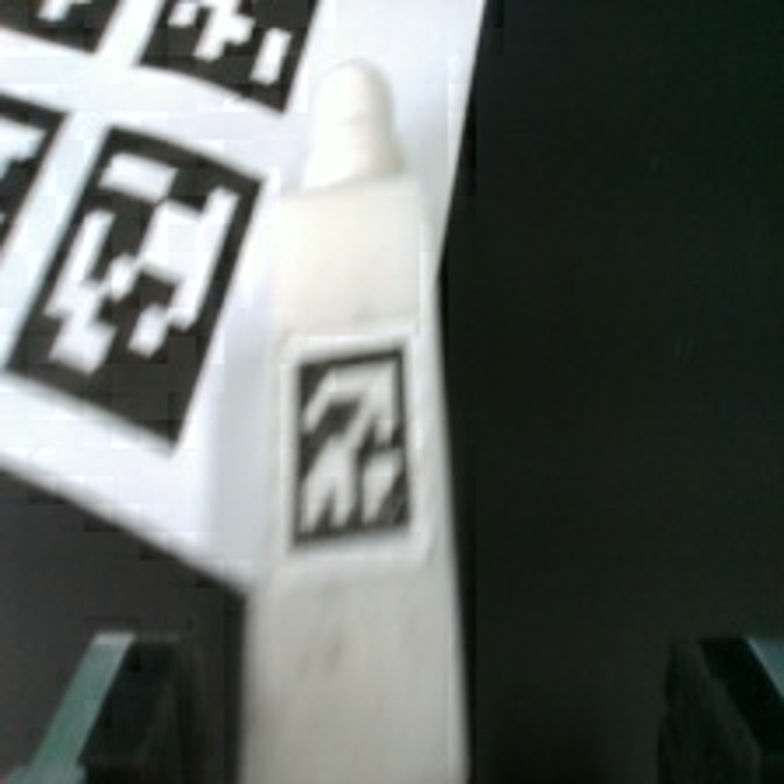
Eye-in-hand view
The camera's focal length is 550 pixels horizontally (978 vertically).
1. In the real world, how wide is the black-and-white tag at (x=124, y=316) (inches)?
about 1.8 in
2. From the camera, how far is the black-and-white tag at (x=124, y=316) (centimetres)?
about 13.8 cm
